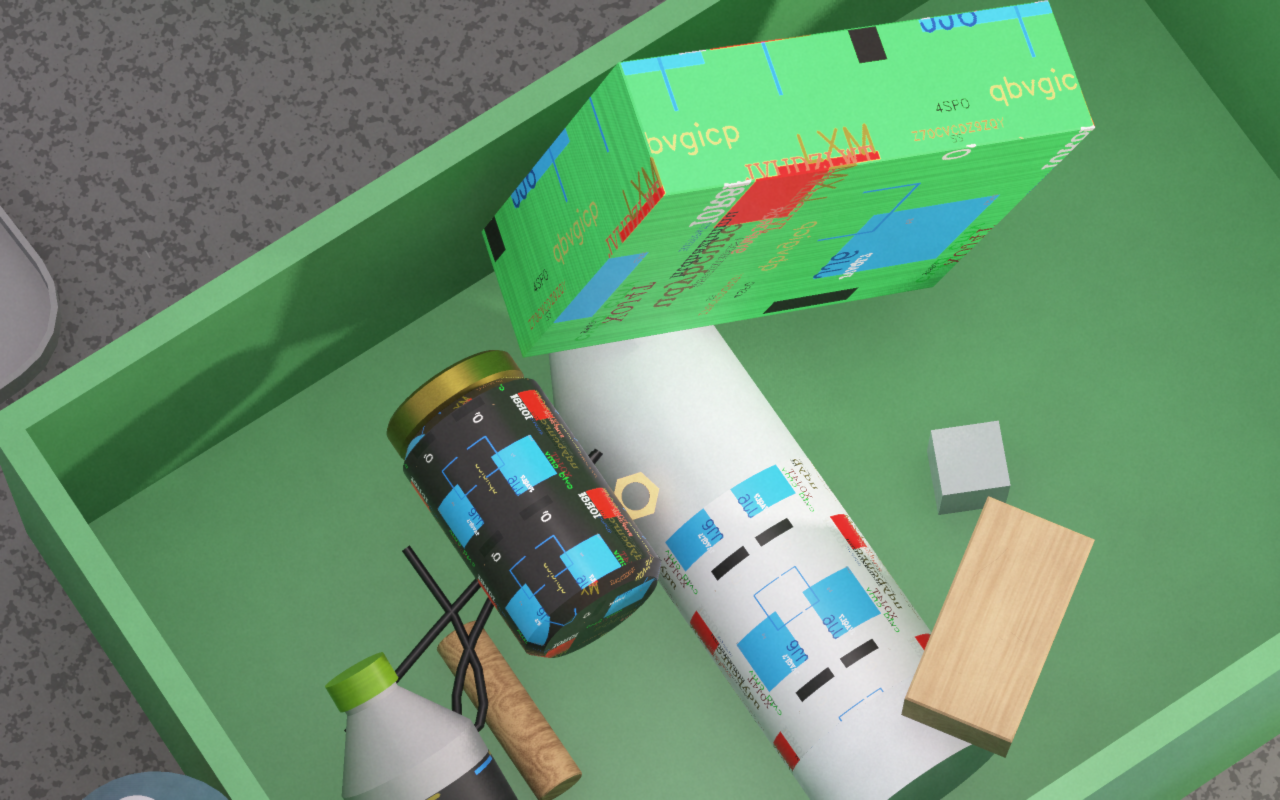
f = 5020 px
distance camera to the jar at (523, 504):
2.2 m
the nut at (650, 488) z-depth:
2.2 m
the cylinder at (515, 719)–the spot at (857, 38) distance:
0.4 m
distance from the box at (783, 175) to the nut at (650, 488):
0.2 m
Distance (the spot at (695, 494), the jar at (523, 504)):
0.1 m
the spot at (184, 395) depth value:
2.3 m
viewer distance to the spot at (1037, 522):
2.2 m
